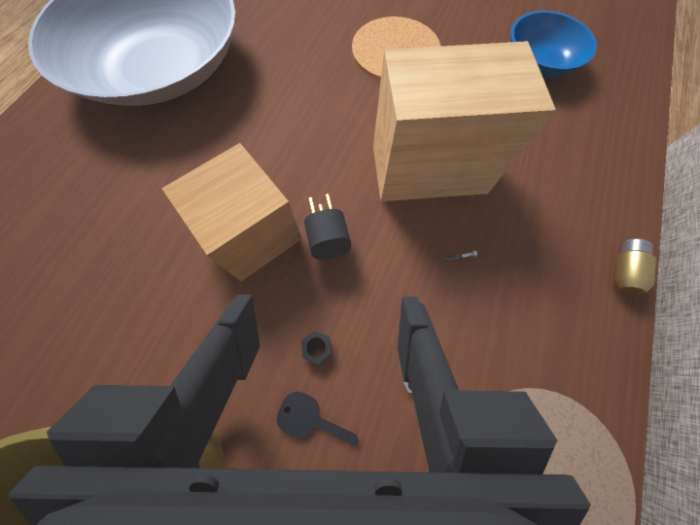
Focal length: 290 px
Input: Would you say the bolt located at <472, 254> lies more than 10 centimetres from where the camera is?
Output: Yes
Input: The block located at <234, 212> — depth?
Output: 17.8 centimetres
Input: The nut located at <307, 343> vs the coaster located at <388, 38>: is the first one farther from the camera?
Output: No
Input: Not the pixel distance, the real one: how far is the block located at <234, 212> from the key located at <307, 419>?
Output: 13.8 centimetres
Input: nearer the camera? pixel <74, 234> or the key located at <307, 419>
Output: The key located at <307, 419>
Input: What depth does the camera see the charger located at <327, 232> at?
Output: 19.8 centimetres
